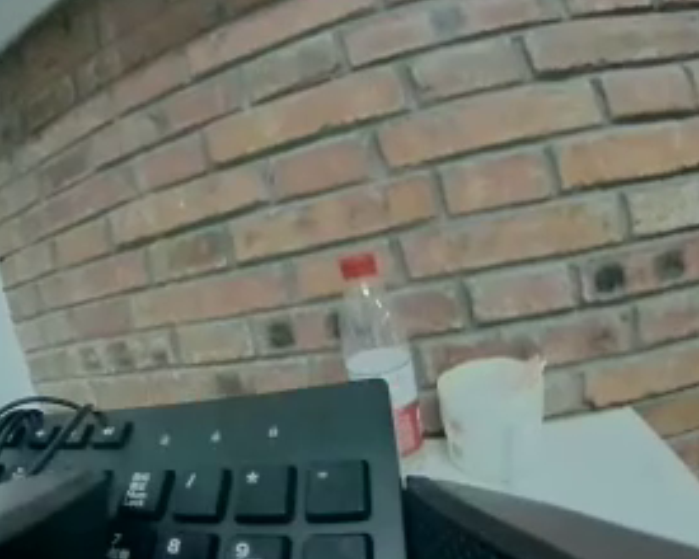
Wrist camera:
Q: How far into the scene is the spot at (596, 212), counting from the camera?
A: 378 mm
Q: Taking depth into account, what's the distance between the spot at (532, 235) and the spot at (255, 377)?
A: 349 mm
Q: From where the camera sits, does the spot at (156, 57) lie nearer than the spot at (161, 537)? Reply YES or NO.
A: NO
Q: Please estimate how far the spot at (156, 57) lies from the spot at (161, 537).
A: 521 mm
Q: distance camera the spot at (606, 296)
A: 388 mm
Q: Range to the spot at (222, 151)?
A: 418 mm
